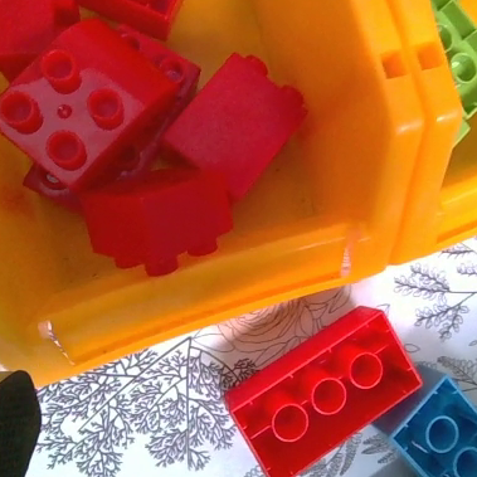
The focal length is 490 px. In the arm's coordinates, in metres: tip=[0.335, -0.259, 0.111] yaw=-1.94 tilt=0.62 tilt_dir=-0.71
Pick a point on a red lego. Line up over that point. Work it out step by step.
Red lego: at (337, 381)
Where the gripper would land: (215, 336)
Error right in the image ≈ 0.040 m
Error up in the image ≈ -0.015 m
Image right, in the arm's axes = (cos(yaw), sin(yaw)) = (cos(-1.94), sin(-1.94)) = (-0.361, -0.933)
Image up, in the arm's axes = (-sin(yaw), cos(yaw)) = (0.933, -0.361)
Move = error right * image right + error up * image up = 0.040 * (-0.361, -0.933) + (-0.015) * (0.933, -0.361) = (-0.028, -0.032) m
Goal = tip + move = (0.335, -0.259) + (-0.028, -0.032) = (0.307, -0.291) m
Distance to move = sqrt((-0.028)^2 + (-0.032)^2) = 0.043 m
Lined up already (within 0.02 m)? 0.043 >= 0.02, so no
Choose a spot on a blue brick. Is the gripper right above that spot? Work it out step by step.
Blue brick: at (438, 429)
Where the gripper would land: (215, 336)
Error right in the image ≈ 0.081 m
Error up in the image ≈ -0.035 m
Image right, in the arm's axes = (cos(yaw), sin(yaw)) = (cos(-1.94), sin(-1.94)) = (-0.361, -0.933)
Image up, in the arm's axes = (-sin(yaw), cos(yaw)) = (0.933, -0.361)
Move = error right * image right + error up * image up = 0.081 * (-0.361, -0.933) + (-0.035) * (0.933, -0.361) = (-0.062, -0.063) m
Goal = tip + move = (0.335, -0.259) + (-0.062, -0.063) = (0.273, -0.322) m
Distance to move = sqrt((-0.062)^2 + (-0.063)^2) = 0.088 m
Lined up (within 0.02 m)? 0.088 >= 0.02, so no
